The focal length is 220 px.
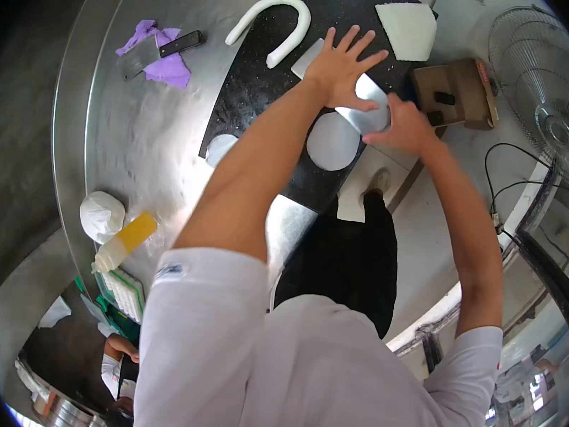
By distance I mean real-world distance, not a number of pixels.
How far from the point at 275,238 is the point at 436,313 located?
2.103 ft

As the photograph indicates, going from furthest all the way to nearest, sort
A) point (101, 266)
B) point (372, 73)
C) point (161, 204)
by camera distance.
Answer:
point (161, 204) → point (101, 266) → point (372, 73)

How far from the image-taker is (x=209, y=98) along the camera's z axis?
410 millimetres

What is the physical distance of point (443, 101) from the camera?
2.303 ft

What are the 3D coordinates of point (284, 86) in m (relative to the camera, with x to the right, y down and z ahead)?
(-0.002, -0.239, 0.360)

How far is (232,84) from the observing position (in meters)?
0.373

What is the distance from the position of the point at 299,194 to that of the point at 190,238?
0.322 meters

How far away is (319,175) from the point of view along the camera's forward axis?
0.438 meters

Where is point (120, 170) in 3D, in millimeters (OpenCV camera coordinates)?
(-523, -143, 541)

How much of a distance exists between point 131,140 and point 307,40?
522 millimetres

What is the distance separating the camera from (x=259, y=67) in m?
0.349

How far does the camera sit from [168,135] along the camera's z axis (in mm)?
467

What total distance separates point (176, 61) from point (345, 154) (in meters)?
0.440

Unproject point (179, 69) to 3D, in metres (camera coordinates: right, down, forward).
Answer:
(-0.244, -0.333, 0.381)

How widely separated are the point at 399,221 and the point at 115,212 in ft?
3.855

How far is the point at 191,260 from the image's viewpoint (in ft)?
0.455

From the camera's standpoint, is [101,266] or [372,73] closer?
[372,73]

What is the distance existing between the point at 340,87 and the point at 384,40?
0.484 feet

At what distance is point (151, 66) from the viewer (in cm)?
37.1

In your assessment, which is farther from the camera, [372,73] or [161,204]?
[161,204]

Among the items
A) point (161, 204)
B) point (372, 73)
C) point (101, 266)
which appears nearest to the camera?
point (372, 73)

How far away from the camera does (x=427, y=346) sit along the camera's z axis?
57.8 cm
